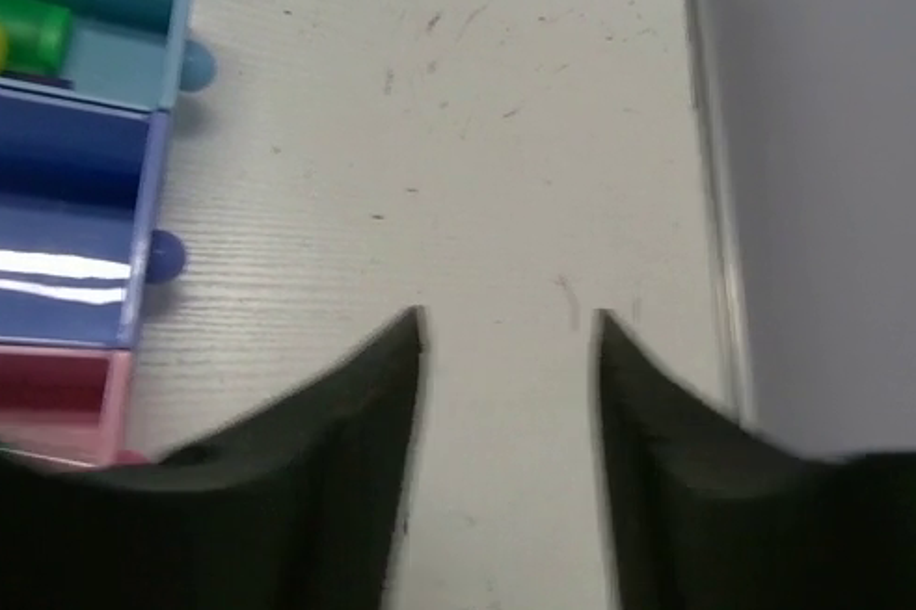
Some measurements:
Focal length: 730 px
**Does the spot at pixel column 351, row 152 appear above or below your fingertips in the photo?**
Above

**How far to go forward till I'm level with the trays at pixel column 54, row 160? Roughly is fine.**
About 9 cm

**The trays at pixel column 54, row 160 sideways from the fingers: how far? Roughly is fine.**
Left: 16 cm

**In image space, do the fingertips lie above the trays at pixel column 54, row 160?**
No

